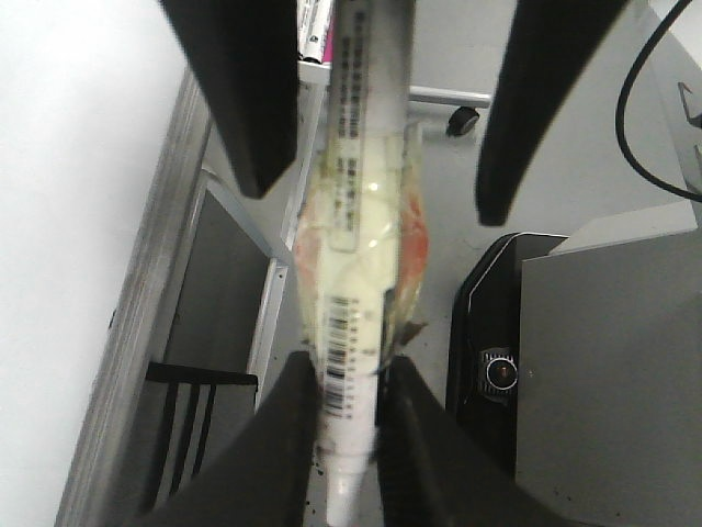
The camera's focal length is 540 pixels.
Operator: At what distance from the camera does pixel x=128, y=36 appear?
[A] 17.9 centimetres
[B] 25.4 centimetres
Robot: [B] 25.4 centimetres
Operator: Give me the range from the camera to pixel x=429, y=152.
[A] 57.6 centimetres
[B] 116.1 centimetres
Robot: [B] 116.1 centimetres
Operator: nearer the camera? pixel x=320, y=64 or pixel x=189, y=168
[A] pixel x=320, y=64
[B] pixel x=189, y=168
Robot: [B] pixel x=189, y=168
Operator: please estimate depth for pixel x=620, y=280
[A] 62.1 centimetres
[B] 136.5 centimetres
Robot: [A] 62.1 centimetres
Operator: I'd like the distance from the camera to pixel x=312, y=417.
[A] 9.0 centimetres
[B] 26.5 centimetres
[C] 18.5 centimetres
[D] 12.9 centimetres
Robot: [A] 9.0 centimetres
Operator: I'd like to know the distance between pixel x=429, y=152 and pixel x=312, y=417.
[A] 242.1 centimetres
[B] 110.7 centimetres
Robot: [B] 110.7 centimetres
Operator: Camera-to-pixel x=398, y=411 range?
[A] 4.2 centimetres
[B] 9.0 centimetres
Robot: [B] 9.0 centimetres
